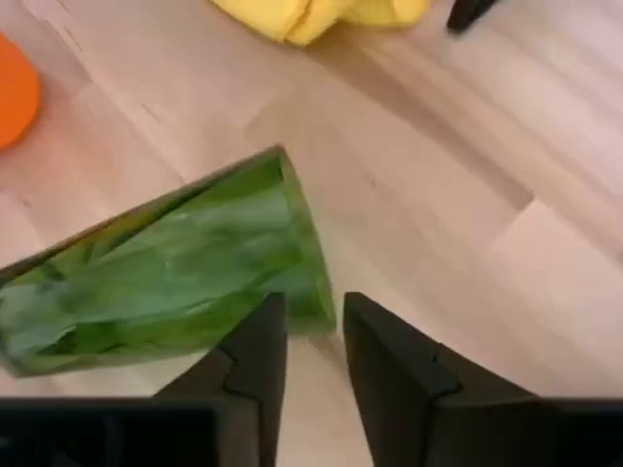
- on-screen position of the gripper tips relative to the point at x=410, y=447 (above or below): above
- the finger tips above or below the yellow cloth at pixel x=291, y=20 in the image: below
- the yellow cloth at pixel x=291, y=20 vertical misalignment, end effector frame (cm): up by 8.8
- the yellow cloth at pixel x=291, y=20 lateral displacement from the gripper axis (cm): left by 0.5
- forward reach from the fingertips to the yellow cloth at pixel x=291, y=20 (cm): 18.3
